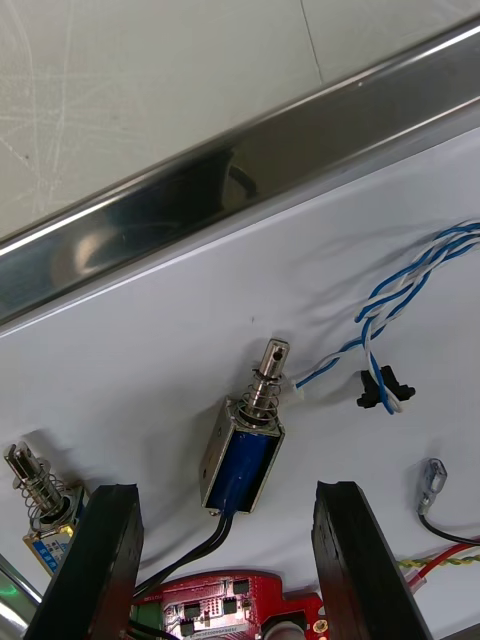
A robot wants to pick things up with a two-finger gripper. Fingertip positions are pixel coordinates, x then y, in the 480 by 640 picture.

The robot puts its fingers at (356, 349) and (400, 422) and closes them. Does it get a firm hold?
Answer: No

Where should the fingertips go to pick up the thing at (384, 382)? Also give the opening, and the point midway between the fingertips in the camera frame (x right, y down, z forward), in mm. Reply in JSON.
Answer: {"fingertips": [[323, 391], [434, 376]], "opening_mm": 35, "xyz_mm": [44, 22, 115]}

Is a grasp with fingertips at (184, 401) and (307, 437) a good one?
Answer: Yes

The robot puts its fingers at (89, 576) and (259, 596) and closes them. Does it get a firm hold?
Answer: No

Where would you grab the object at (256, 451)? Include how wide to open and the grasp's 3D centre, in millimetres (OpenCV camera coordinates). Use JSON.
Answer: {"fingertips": [[168, 449], [293, 468]], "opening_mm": 39, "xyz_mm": [1, 44, 116]}

